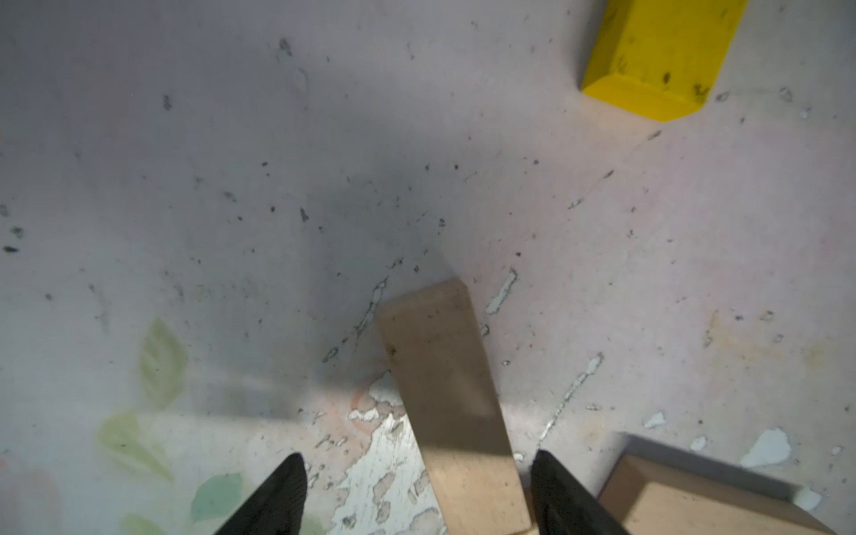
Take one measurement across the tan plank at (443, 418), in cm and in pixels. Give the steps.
Real size ~ 2.9 cm
Opposite edges: (412, 428), (498, 402)
Size in pixels = sqrt((498 - 412)**2 + (428 - 402)**2) = 90 px
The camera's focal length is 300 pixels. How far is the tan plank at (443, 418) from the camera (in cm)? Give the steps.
Distance from the camera = focal length * real size / size in pixels = 300 * 2.9 / 90 = 9.7 cm
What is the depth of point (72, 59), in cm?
8.3
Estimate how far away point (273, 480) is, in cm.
7.9
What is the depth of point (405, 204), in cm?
9.5
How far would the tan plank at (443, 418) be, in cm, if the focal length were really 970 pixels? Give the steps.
Distance from the camera = focal length * real size / size in pixels = 970 * 2.9 / 90 = 31.3 cm
